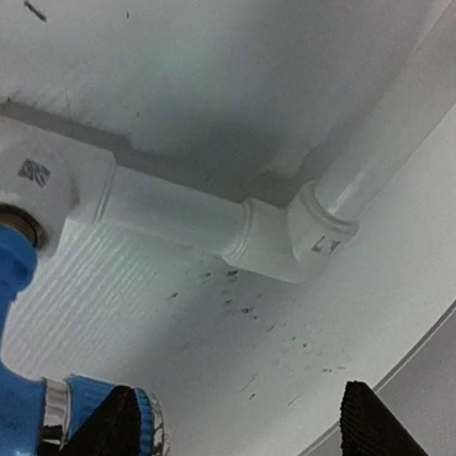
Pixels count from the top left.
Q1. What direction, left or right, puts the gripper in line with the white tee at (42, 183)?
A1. left

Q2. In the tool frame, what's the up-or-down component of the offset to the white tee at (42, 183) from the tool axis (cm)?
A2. up by 2.5 centimeters

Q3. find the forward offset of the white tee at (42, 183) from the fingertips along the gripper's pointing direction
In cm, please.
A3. 7.0 centimeters

